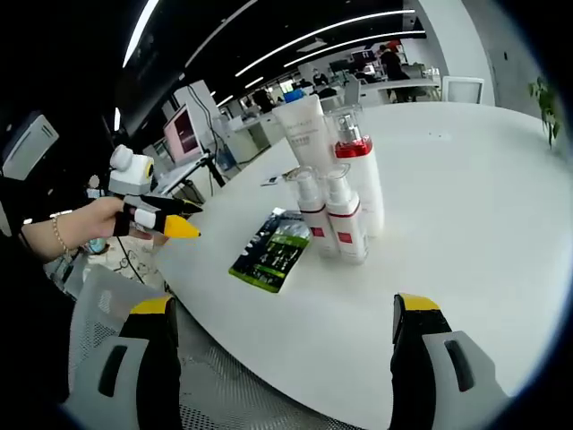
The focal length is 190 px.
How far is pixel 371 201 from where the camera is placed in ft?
0.643

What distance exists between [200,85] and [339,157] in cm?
519.5

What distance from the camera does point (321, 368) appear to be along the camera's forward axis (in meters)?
0.133

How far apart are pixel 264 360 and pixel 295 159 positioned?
0.548 metres

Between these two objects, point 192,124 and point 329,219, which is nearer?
point 329,219

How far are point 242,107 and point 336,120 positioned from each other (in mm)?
5611

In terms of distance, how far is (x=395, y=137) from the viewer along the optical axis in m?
0.441

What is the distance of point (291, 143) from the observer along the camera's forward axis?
214 mm

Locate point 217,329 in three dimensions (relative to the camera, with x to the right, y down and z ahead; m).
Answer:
(-0.091, 0.156, 0.214)

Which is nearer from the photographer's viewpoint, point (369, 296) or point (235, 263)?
point (369, 296)

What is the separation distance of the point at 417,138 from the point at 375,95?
192.6 cm

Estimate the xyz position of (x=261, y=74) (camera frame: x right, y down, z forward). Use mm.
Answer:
(-624, -4011, 4298)

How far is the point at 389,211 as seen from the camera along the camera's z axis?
25.3cm

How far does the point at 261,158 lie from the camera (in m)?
0.790

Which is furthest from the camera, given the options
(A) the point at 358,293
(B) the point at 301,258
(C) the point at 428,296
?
(B) the point at 301,258

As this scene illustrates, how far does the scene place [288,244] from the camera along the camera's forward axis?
0.291 meters

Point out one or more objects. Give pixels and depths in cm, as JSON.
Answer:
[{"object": "red collar", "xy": [354, 148], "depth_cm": 16.8}, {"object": "green pack", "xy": [272, 249], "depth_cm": 29.6}, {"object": "tall white tube", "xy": [307, 141], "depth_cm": 20.0}]

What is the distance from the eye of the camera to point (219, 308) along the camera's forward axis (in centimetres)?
24.3
